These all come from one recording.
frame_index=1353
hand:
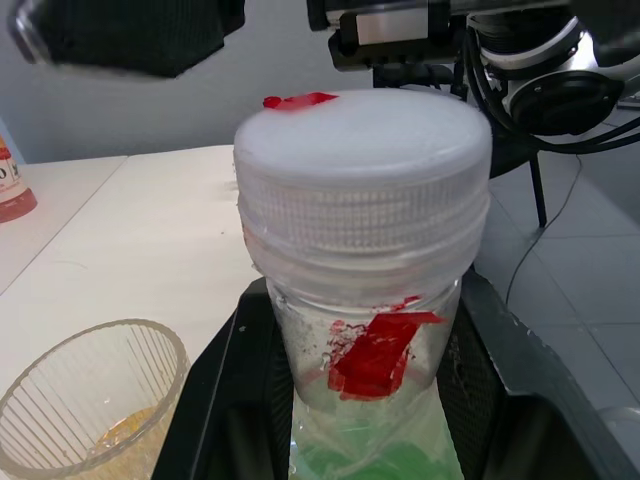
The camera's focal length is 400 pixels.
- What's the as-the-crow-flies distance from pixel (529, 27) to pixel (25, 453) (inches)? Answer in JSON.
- {"estimate_in": 12.4}
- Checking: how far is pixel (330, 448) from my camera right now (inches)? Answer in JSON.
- {"estimate_in": 3.3}
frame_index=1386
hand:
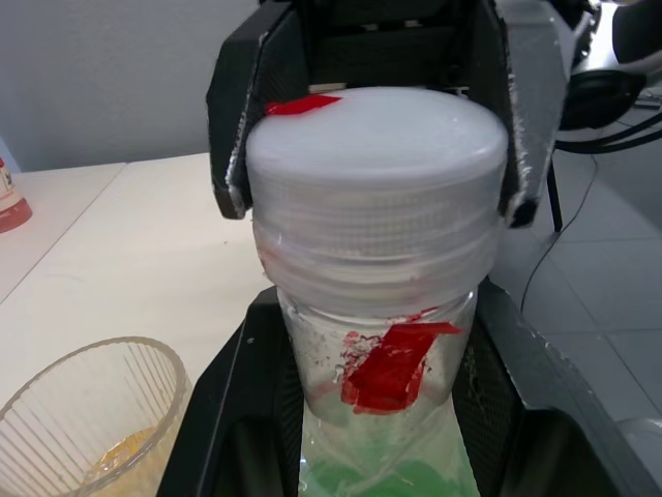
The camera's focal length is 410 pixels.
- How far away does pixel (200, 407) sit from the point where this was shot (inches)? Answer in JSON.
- {"estimate_in": 2.3}
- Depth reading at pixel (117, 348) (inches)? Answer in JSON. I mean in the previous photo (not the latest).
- {"estimate_in": 7.2}
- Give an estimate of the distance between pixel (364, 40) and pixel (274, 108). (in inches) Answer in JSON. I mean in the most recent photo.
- {"estimate_in": 2.0}
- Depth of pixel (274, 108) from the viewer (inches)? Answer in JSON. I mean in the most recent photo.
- {"estimate_in": 2.5}
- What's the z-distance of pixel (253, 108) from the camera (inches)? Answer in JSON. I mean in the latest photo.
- {"estimate_in": 2.5}
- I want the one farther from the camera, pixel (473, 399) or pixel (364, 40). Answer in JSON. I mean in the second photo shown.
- {"estimate": "pixel (364, 40)"}
